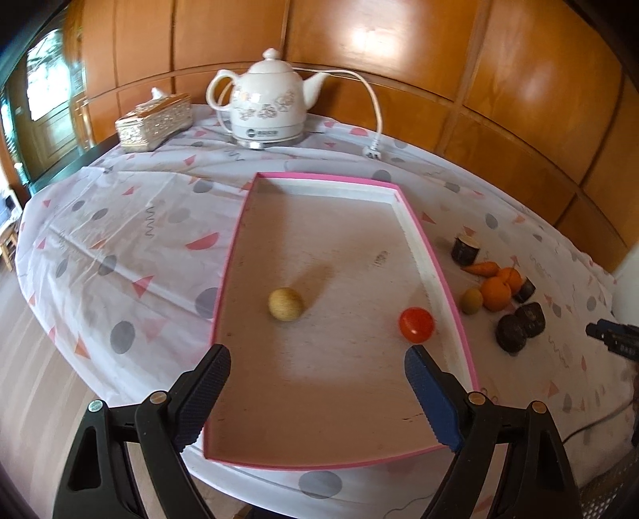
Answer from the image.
If you rotated the image a full 360 degrees, which side of the carrot would the white teapot-style kettle be on, right or left? Answer: Left
If something is placed just left of the beige round fruit located at x=284, y=304 in the picture, is it on the side of the beige round fruit located at x=284, y=304 that faces the small green-yellow fruit located at x=471, y=300? Answer: No
Towing the red tomato-like fruit located at x=416, y=324 and the white teapot-style kettle away from the lens together, is the red tomato-like fruit located at x=416, y=324 the trailing one? Answer: Yes
Would a gripper starting at the right edge of the image have more or less risk of hitting the red tomato-like fruit located at x=416, y=324 than one at the left edge? Answer: More
From the camera's view, does putting your hand on the left side of the white teapot-style kettle and pushing move the white teapot-style kettle toward the red tomato-like fruit located at x=416, y=324? Answer: Yes
